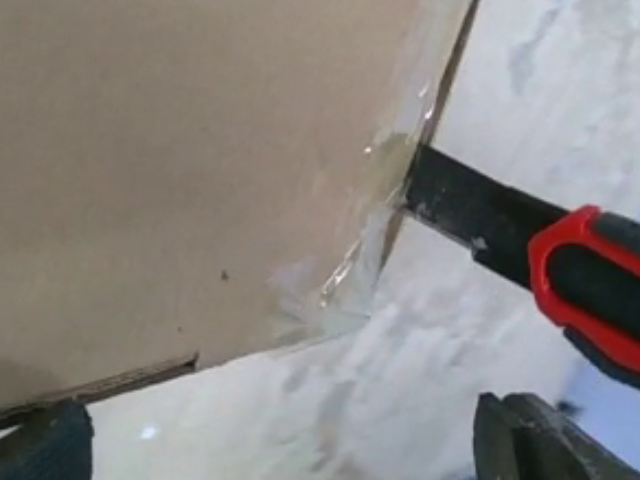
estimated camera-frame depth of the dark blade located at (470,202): 8.3 inches
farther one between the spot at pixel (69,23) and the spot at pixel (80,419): The spot at pixel (80,419)
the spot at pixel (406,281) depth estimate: 16.0 inches
